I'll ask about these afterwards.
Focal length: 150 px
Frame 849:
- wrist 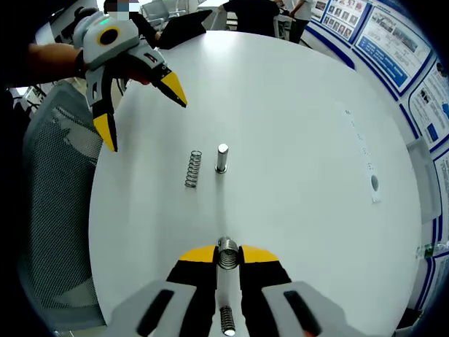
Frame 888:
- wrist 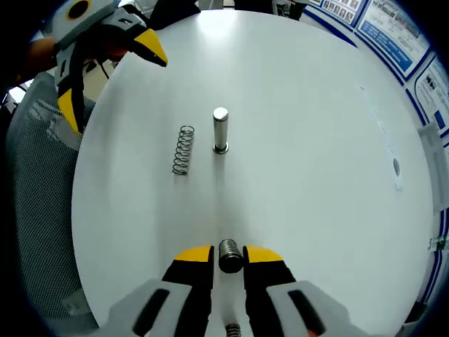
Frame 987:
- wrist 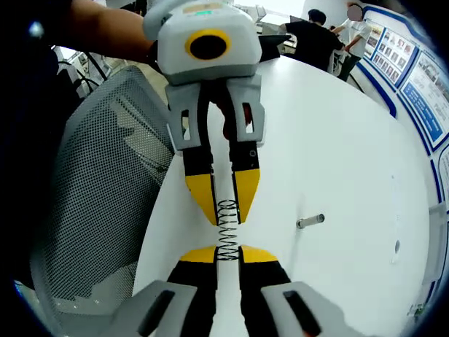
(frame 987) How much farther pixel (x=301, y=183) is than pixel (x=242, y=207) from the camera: 11.8 cm.
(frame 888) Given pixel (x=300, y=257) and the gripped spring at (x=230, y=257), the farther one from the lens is pixel (x=300, y=257).
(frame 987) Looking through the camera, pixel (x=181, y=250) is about 18.9 cm away.
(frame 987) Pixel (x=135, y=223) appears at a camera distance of 21.7 cm.
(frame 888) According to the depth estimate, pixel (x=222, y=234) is 13.4 cm from the camera.
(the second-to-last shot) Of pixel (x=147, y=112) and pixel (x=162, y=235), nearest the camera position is pixel (x=162, y=235).
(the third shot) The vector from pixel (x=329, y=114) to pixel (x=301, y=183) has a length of 24.9 cm.
